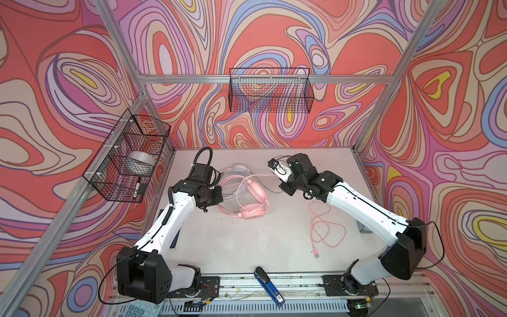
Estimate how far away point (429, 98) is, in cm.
75.1
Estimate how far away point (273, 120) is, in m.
1.14
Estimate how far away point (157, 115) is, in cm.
106.4
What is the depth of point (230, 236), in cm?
88.2
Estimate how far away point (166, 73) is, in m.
0.92
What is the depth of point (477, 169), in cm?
59.1
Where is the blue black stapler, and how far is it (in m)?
(275, 294), 0.693 m
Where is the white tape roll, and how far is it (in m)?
(136, 162), 0.711 m
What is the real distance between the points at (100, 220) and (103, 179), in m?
0.16
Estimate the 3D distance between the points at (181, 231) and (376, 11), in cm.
122.7
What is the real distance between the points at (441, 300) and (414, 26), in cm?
106.6
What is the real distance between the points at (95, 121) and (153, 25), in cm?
44.7
